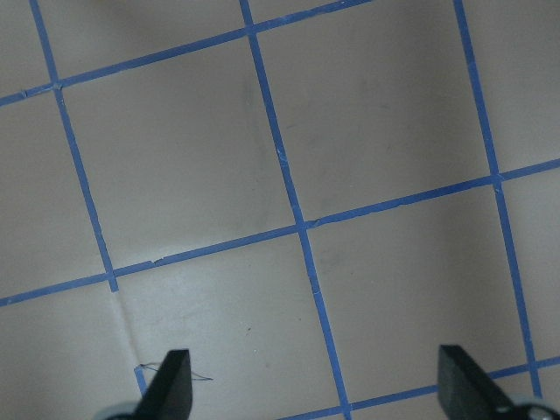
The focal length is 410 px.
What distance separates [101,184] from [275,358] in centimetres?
30.4

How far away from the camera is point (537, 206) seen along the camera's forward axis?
481 mm

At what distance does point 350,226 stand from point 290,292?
0.11 metres

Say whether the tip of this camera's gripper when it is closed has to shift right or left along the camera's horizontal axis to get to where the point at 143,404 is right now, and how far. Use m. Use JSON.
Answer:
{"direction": "left", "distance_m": 0.050}

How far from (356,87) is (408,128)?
0.254 ft

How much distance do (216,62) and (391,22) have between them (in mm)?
207

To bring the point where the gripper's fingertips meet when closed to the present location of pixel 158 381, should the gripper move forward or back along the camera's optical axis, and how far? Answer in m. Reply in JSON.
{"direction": "back", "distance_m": 0.038}

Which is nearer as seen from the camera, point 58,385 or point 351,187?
point 351,187

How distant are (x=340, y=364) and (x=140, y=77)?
0.43 metres

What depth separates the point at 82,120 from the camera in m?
0.49

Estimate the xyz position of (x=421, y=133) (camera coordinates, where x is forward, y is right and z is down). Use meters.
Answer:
(0.477, 0.163, -0.090)

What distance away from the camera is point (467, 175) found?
1.575ft

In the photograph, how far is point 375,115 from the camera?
0.48 metres

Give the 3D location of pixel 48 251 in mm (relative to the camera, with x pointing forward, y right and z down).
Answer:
(508, -291, 52)

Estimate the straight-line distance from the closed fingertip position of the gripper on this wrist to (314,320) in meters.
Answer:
0.35

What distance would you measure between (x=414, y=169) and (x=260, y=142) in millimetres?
185

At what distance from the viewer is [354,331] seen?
50.4 cm

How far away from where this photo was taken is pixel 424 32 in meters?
0.47

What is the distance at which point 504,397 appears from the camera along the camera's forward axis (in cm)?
11.1

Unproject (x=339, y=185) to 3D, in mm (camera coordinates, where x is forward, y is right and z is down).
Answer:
(487, 69, -30)

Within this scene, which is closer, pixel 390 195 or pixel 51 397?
pixel 390 195

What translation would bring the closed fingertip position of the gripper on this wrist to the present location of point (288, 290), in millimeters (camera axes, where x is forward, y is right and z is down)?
(342, -4, 42)

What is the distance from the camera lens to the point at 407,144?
1.572 feet

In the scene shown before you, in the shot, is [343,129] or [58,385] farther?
[58,385]

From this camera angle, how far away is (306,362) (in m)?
0.51
